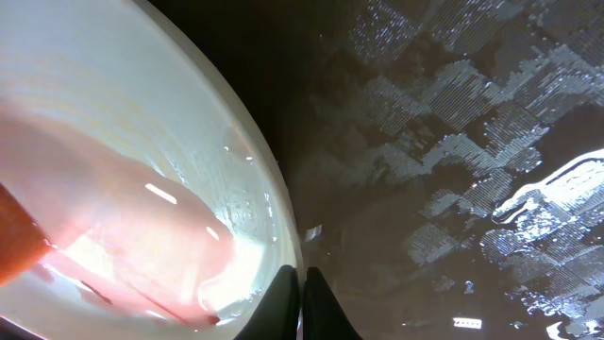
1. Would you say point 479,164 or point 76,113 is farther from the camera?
Point 76,113
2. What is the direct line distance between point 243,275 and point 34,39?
~10.5 cm
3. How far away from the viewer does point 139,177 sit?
~11.3 cm
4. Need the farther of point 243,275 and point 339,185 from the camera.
Point 243,275
